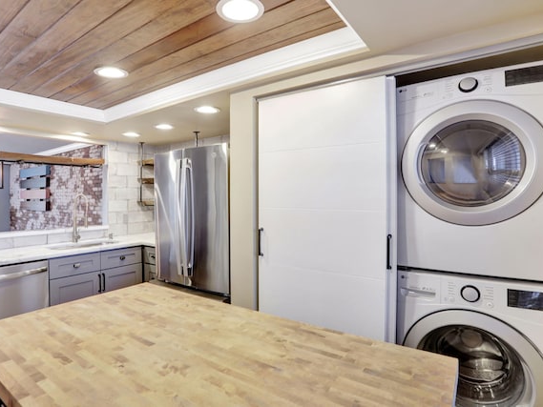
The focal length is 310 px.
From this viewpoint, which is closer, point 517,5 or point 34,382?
point 34,382

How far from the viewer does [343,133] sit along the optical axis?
174 centimetres

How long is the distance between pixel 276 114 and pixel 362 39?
674 mm

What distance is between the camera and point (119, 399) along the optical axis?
0.74m

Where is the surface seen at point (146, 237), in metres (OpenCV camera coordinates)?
(-1.57, 0.43, 3.86)

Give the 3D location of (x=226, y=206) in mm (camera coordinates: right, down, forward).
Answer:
(-354, 22, 2432)

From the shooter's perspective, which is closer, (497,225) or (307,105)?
(497,225)

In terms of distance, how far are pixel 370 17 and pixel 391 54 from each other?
1.20ft

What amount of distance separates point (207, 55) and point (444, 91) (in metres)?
1.32

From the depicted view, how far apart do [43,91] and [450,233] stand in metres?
2.97

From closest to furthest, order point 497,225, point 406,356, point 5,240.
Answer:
point 406,356 < point 497,225 < point 5,240

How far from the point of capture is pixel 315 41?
5.57ft

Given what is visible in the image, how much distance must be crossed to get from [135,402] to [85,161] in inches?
139

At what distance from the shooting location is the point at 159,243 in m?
2.93

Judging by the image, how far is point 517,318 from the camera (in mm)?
1413

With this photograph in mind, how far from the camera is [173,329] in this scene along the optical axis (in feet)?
3.69

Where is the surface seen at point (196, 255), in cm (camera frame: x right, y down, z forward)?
(-64, 44, 261)

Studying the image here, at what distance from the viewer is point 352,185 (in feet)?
5.64

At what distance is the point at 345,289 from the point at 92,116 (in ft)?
9.00

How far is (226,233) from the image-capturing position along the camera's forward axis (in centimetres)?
242

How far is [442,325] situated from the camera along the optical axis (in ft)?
5.12

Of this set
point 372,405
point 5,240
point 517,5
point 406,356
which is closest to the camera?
point 372,405

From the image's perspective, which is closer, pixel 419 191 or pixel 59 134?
pixel 419 191
